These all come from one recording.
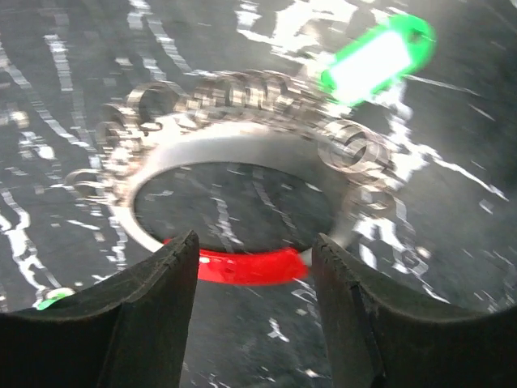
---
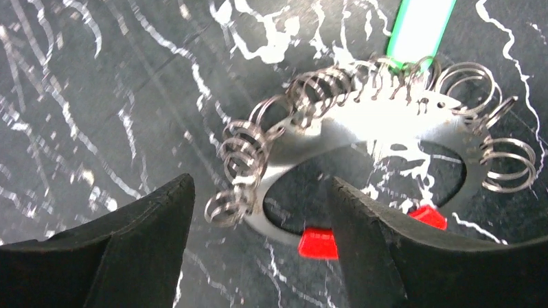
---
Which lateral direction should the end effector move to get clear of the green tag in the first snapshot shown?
left
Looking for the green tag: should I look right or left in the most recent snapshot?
right
